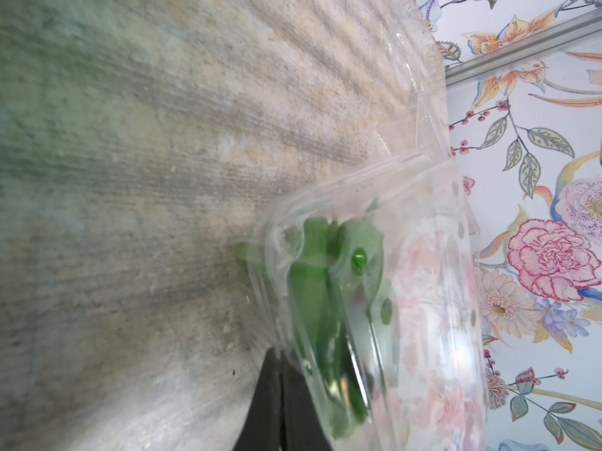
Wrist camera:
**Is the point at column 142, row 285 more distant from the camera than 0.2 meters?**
no

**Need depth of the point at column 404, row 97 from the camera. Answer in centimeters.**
approx. 36.7 centimeters

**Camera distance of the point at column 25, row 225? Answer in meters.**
approx. 0.073 meters

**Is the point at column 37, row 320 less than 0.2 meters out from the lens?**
yes

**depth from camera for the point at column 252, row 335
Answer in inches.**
approx. 5.6 inches

